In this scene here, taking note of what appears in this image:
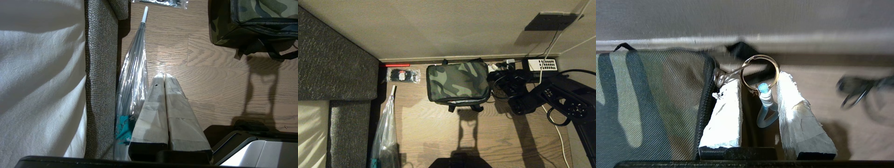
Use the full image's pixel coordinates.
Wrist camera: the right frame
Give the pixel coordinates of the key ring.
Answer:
(759, 70)

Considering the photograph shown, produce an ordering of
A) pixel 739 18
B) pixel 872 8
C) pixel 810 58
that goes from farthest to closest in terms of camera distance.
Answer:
1. pixel 810 58
2. pixel 739 18
3. pixel 872 8

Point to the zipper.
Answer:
[705, 100]

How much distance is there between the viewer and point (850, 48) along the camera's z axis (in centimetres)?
20.3

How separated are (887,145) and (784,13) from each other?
0.232m

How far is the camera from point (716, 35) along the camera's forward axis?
0.244 metres

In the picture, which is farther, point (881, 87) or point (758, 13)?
point (881, 87)

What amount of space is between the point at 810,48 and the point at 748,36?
0.309 ft

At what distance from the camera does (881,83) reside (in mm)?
231

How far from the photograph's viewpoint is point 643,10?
21.9 cm

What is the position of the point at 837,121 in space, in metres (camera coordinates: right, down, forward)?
(0.146, 0.059, 0.238)

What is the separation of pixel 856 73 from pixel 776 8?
0.177 m

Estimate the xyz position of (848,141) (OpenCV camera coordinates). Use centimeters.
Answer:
(15.6, 8.6, 22.6)

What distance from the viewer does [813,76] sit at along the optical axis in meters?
0.267

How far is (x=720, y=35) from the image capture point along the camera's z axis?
0.243 metres

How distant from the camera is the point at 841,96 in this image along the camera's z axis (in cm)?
24.6

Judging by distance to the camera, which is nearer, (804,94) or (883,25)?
(883,25)

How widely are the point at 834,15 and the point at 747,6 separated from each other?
0.324 ft

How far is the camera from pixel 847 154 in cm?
22.2
